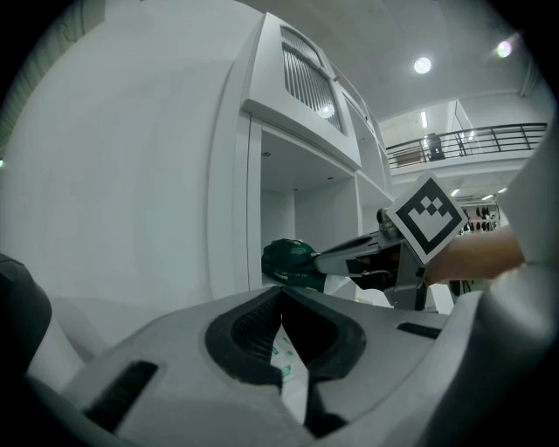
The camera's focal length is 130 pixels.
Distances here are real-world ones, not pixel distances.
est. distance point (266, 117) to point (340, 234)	30 cm
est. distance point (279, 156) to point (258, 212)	13 cm
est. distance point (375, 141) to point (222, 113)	77 cm
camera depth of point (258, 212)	13 cm
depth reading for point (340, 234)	32 cm
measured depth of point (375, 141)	54 cm
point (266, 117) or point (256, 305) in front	point (256, 305)
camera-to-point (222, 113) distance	11 cm
